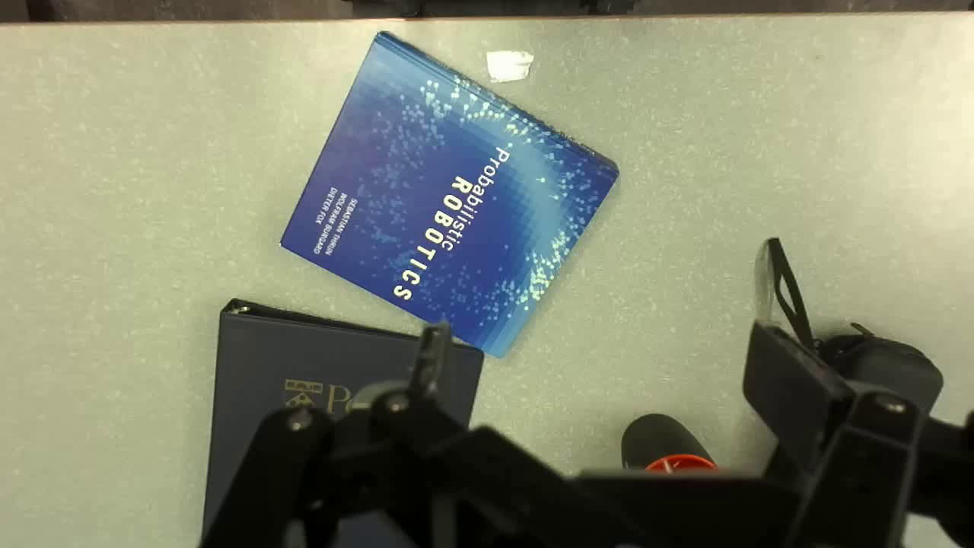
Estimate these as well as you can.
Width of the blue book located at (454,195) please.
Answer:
0.235m.
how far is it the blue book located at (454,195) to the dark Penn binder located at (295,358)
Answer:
0.232m.
